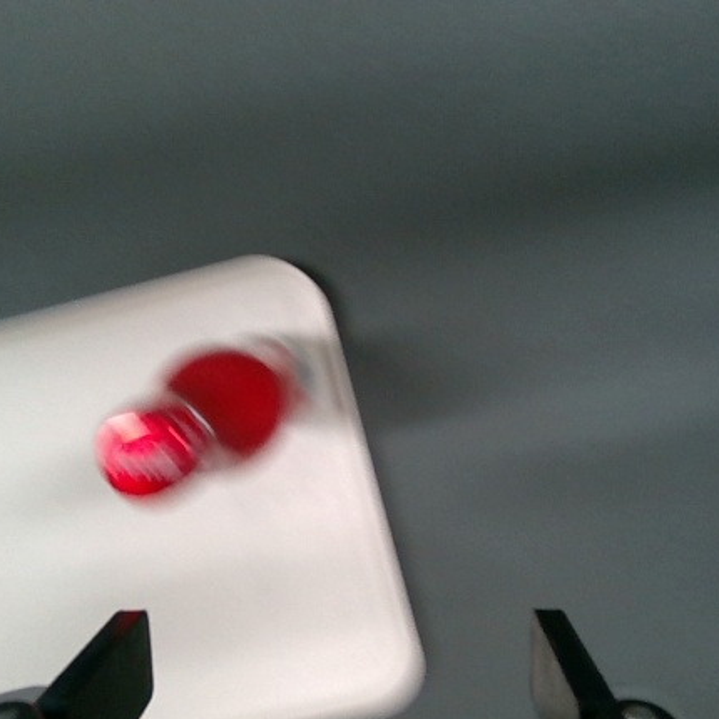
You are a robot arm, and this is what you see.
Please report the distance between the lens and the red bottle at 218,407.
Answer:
0.24 m
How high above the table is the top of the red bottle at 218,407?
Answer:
0.13 m
